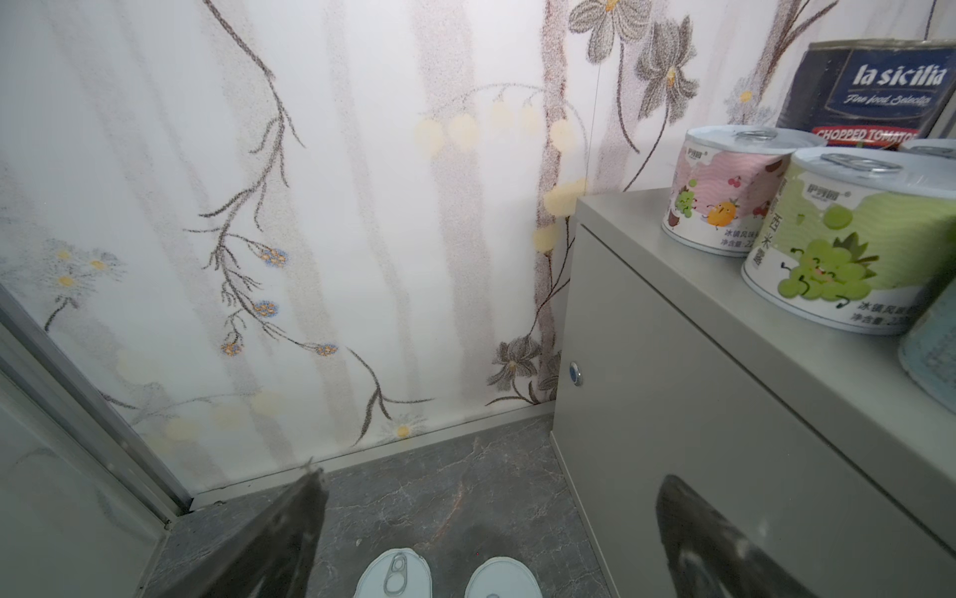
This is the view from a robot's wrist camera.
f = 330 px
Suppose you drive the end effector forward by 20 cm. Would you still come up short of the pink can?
Nope.

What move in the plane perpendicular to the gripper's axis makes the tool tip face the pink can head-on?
About 14.5 cm right and 6.7 cm up.

